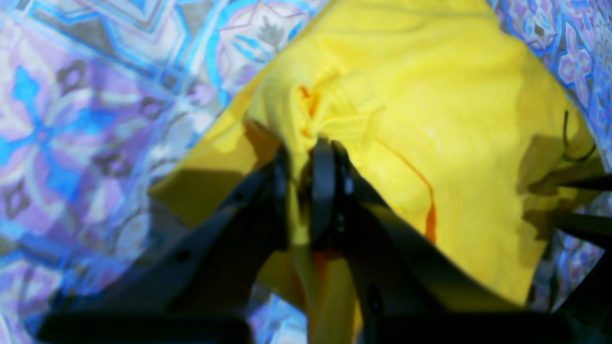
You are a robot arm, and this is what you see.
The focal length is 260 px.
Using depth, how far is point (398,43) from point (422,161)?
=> approx. 3.1 in
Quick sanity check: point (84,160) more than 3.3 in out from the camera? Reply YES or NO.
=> YES
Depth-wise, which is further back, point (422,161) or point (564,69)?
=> point (564,69)
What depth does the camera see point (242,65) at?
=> approx. 5.8 in
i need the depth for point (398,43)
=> approx. 6.6 in
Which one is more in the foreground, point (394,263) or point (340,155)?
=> point (394,263)
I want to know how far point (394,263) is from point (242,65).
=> approx. 5.2 in
